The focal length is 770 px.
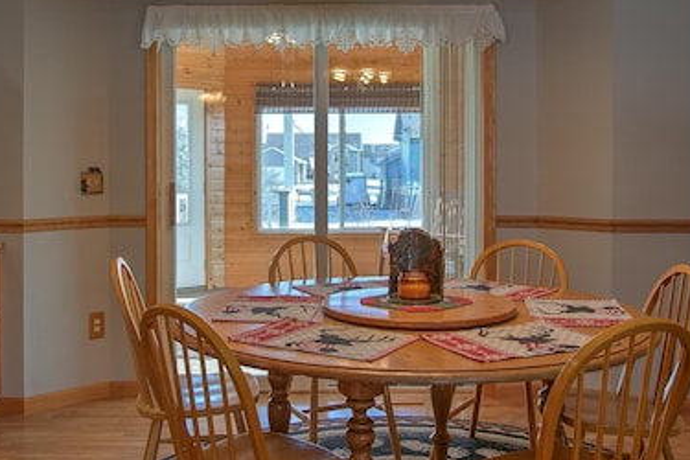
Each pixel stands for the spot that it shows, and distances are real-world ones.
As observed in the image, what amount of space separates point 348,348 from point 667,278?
123 cm

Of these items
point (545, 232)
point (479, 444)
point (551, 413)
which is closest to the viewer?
point (551, 413)

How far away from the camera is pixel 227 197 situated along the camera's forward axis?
4.25 m

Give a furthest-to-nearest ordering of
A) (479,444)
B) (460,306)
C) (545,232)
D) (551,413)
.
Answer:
1. (545,232)
2. (479,444)
3. (460,306)
4. (551,413)

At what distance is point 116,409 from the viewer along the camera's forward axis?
12.7 feet

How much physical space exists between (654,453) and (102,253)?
3.00 m

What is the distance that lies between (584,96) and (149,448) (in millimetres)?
2620

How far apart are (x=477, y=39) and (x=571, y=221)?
104 centimetres

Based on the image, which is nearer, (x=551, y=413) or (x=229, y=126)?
(x=551, y=413)

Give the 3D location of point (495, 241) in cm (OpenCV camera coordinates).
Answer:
(78, 6, 405)

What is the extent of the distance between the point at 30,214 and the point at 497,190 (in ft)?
7.69

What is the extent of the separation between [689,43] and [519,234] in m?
1.24

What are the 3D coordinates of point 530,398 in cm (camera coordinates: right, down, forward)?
(67, 60, 285)

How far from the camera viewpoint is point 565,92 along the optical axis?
391 centimetres

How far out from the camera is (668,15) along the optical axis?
3.68 m

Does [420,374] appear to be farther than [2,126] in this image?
No

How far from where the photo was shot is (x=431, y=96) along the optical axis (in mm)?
4107

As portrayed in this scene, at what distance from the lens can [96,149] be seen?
3.97m

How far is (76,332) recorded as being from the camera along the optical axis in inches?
157

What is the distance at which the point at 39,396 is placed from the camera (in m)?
3.85

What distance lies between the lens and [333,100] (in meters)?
4.11

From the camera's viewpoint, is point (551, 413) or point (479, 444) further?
point (479, 444)

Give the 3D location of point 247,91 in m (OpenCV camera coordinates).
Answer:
(-0.53, -0.76, 4.14)
